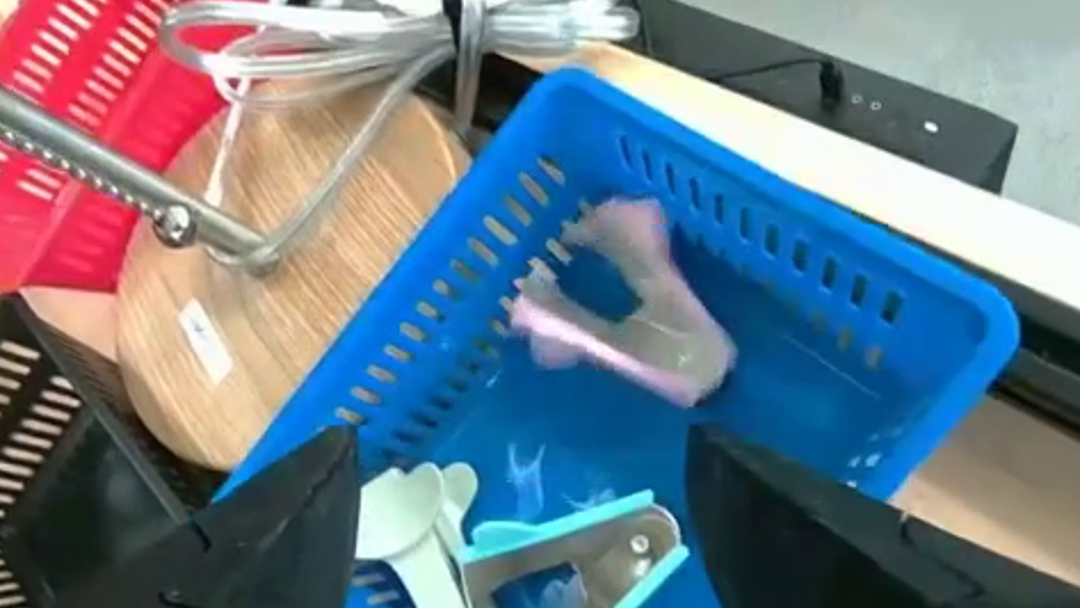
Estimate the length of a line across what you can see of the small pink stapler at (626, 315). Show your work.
Real span: about 4.3 cm
Opposite edges: (539, 362), (687, 283)
Span in the image = sqrt((687 - 539)^2 + (362 - 283)^2) = 168 px
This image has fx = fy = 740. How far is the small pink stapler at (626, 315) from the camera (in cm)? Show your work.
Distance = focal length * real span / span in the image = 740 * 4.3 / 168 = 18.9 cm
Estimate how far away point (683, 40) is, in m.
0.22
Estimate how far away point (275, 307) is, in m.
0.23
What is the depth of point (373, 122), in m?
0.22
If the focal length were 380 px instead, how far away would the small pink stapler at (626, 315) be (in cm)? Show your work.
Distance = focal length * real span / span in the image = 380 * 4.3 / 168 = 9.7 cm
